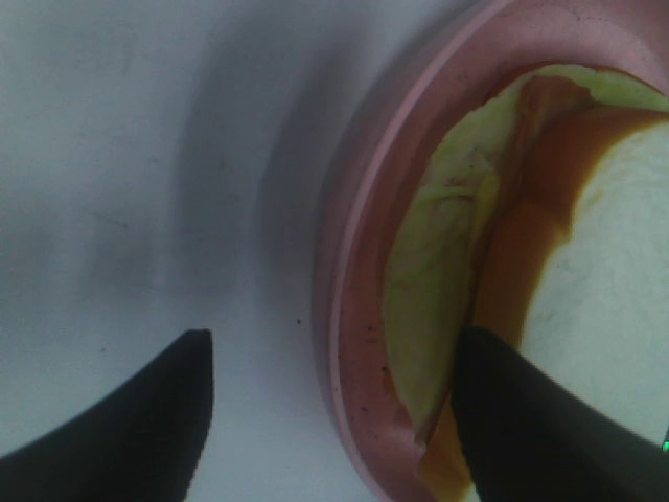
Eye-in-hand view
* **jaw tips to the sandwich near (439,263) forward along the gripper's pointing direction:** 4.6 cm
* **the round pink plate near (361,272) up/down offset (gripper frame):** Up 0.1 cm
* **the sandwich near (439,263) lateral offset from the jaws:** Right 3.4 cm
